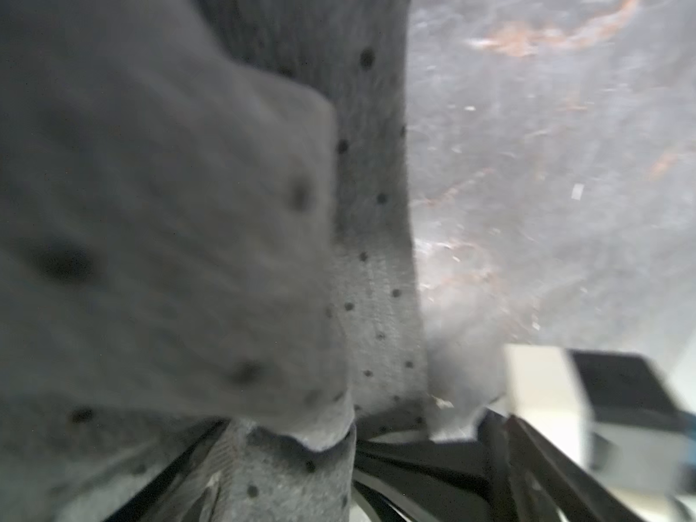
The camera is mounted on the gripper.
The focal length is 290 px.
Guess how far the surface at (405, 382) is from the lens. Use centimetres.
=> about 16.6 cm
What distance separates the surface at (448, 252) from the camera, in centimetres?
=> about 14.1 cm
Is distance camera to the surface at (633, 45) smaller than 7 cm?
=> no
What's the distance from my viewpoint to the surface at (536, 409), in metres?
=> about 0.087 m
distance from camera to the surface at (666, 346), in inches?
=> about 12.5 in
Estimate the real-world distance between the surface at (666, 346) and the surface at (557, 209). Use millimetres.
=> about 327 mm
